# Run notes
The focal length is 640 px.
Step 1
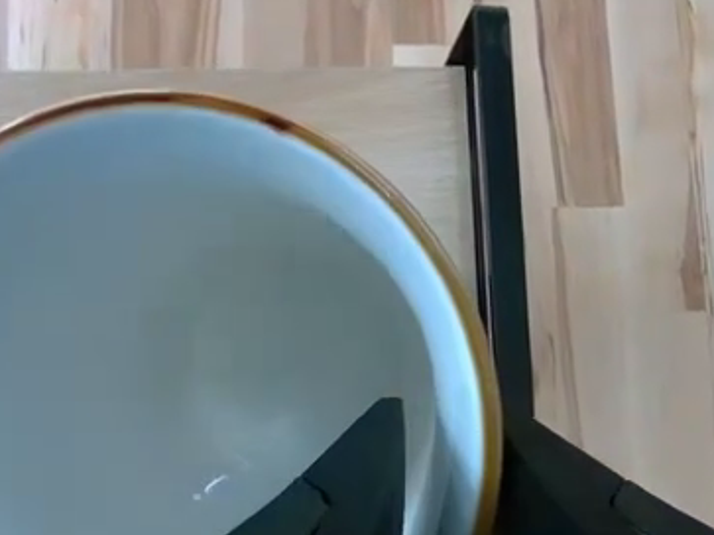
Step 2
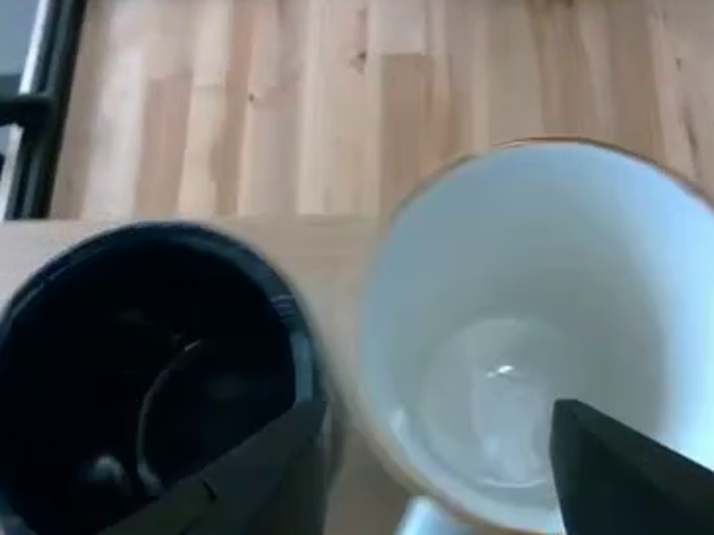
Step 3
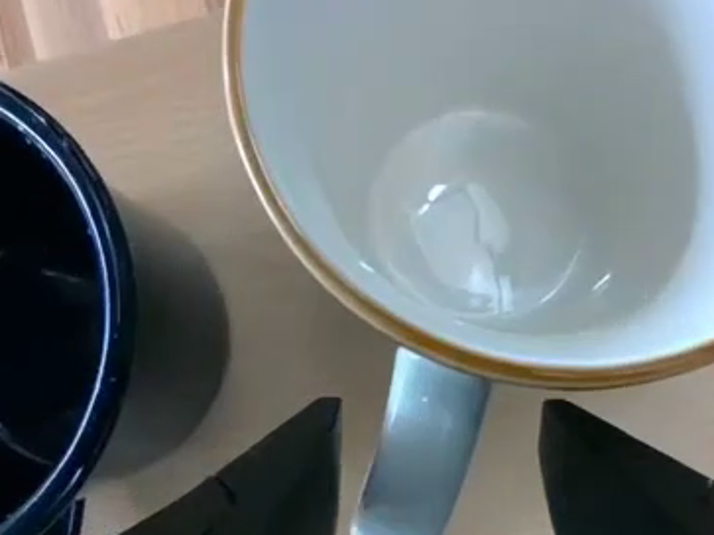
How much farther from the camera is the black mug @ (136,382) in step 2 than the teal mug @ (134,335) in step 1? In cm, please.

13.1 cm

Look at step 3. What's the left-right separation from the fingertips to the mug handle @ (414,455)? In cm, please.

left 0.7 cm

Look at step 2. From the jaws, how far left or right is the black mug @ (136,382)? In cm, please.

left 11.2 cm

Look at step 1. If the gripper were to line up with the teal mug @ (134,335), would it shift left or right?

left

